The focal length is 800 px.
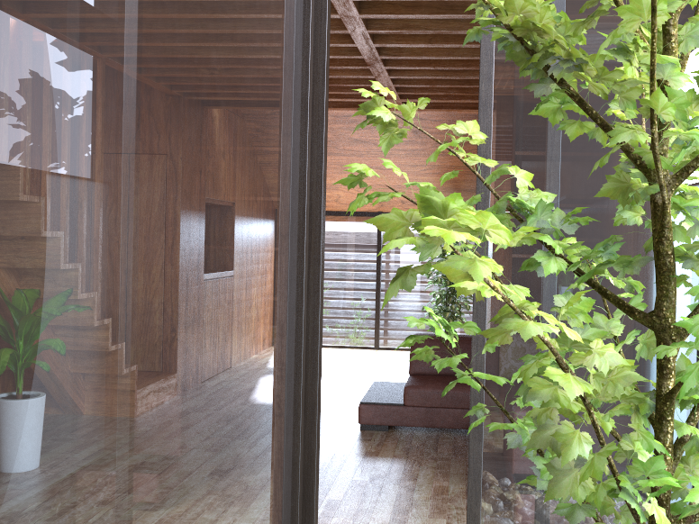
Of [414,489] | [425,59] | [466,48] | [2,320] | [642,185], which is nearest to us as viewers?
[2,320]

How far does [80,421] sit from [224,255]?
2.33 feet

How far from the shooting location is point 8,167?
3.25ft

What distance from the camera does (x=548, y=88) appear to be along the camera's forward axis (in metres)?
1.60

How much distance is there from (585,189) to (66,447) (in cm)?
187

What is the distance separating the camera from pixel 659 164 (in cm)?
144

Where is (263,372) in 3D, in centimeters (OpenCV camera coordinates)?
(-24, 30, 223)

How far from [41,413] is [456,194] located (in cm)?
62

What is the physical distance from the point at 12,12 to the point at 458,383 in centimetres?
446

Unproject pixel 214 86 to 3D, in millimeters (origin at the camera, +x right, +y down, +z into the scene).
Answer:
(-289, -378, 1740)

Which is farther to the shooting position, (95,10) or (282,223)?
(282,223)

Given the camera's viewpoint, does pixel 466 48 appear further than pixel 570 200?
Yes

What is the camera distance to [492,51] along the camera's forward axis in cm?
255

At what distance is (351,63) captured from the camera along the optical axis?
4.89 metres

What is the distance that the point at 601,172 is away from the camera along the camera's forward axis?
2528 mm

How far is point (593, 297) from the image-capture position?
8.34 ft

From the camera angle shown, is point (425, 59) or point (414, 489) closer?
point (414, 489)

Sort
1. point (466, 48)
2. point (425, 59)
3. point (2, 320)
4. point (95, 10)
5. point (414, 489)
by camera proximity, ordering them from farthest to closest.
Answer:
point (425, 59), point (466, 48), point (414, 489), point (95, 10), point (2, 320)

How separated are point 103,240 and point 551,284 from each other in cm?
168

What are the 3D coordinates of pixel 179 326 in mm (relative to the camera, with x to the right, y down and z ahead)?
(-329, 125, 1576)

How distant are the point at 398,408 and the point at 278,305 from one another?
9.57 ft

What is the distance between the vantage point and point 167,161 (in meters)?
1.49

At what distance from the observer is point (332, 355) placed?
28.0 feet
